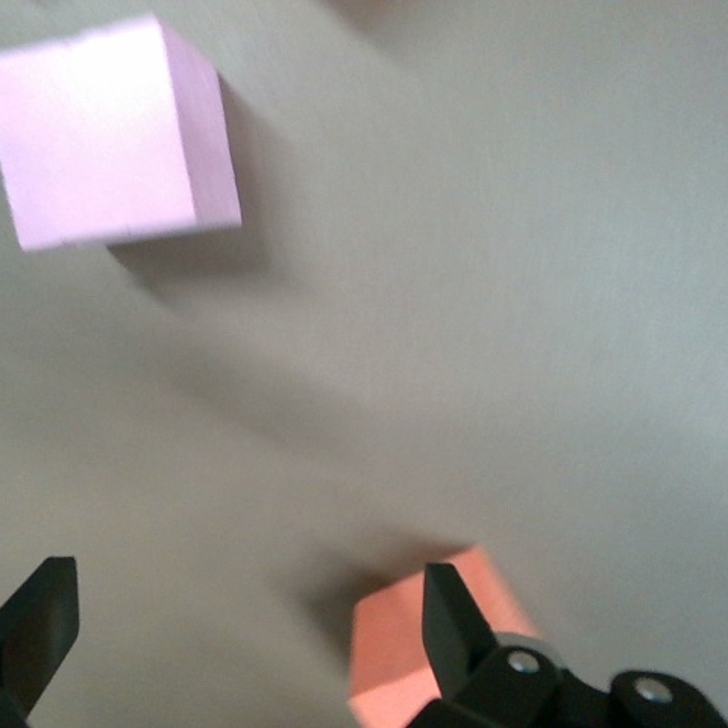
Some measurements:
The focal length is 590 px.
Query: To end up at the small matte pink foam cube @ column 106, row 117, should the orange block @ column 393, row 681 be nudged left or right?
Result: left
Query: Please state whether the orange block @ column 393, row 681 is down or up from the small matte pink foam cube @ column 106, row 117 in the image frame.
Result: down
